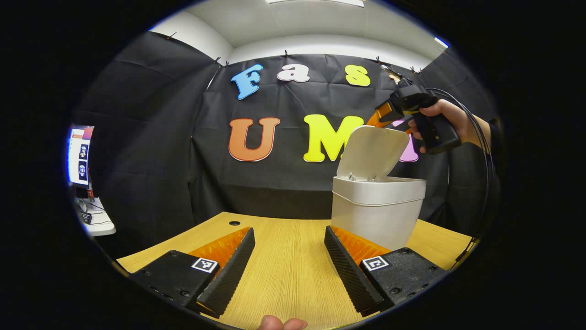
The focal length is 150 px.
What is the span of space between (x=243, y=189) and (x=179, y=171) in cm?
39.9

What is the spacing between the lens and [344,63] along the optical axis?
2.474ft

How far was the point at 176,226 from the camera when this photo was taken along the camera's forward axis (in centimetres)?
57.8

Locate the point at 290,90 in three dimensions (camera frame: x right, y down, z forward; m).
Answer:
(-0.011, -0.542, 0.781)

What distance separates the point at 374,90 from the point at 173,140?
1.28m

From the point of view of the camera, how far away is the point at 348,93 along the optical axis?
0.76m

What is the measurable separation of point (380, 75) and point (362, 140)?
96.5 centimetres

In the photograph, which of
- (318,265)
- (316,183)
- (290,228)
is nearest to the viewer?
(318,265)

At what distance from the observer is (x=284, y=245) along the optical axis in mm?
436

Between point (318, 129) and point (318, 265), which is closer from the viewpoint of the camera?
point (318, 265)

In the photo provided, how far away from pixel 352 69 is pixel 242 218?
1.28 metres

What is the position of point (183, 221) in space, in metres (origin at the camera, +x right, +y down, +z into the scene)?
(-0.642, 0.355, 0.642)

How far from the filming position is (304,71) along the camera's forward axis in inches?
31.07

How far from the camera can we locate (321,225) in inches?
24.41

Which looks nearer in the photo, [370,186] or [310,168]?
[370,186]

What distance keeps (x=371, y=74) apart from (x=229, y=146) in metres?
1.15

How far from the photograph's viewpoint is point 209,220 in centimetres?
55.9

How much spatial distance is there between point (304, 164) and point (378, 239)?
1.814 ft

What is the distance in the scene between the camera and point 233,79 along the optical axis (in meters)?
0.80

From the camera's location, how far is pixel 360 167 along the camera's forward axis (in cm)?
37.7

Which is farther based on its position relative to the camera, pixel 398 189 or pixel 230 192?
pixel 230 192

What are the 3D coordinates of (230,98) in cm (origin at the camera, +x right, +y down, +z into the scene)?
(-40.4, -52.6, 80.3)

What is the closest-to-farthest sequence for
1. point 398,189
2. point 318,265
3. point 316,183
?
point 398,189 < point 318,265 < point 316,183
